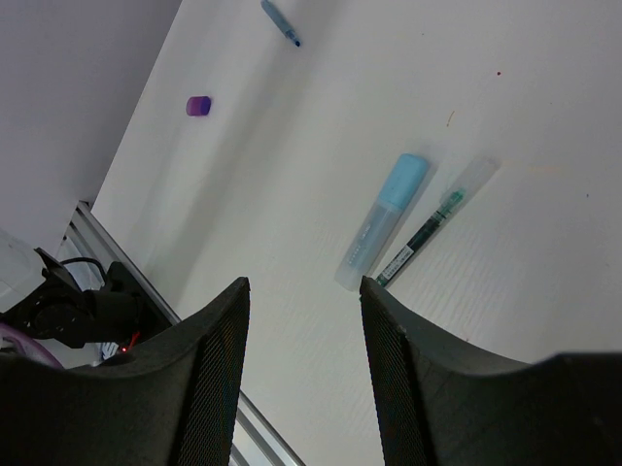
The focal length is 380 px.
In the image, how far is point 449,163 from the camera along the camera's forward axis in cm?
28.8

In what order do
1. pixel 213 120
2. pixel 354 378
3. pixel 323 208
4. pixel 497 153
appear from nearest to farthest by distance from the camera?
pixel 497 153 → pixel 354 378 → pixel 323 208 → pixel 213 120

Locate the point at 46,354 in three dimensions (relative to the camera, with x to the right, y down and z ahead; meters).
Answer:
(-0.261, 0.120, 0.372)

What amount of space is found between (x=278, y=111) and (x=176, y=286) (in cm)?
24.1

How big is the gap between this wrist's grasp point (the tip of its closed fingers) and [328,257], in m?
0.19

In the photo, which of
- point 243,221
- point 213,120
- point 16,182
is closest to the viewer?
point 243,221

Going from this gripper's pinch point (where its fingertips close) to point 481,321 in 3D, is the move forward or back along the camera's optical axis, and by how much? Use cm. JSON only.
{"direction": "forward", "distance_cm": 10.4}

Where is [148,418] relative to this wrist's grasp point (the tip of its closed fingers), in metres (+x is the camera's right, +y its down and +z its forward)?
(-0.022, 0.007, -0.094)

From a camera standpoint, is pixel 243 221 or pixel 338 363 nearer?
pixel 338 363

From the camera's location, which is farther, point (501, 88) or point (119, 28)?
point (119, 28)

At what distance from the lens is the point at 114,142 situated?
682 millimetres

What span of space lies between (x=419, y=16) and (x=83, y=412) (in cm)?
37.6

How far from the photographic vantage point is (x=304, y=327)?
1.105 feet

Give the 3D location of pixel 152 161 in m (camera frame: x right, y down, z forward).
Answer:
(-0.231, -0.107, 0.557)

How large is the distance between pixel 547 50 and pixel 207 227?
1.186ft

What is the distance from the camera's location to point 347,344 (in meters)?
0.31

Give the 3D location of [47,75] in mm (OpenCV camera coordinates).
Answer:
(-401, -243, 574)

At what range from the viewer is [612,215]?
222mm

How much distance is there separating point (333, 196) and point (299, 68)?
0.524 feet

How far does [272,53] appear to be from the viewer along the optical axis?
1.439 ft

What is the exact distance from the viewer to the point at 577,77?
0.810 ft

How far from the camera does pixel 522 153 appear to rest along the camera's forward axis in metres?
0.26

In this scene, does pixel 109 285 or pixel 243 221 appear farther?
pixel 109 285

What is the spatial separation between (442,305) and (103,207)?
567 millimetres

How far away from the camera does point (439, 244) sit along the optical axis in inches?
11.00

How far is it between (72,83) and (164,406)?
0.70m

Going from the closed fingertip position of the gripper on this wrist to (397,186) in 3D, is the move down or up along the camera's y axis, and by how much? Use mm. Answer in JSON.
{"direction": "up", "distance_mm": 57}
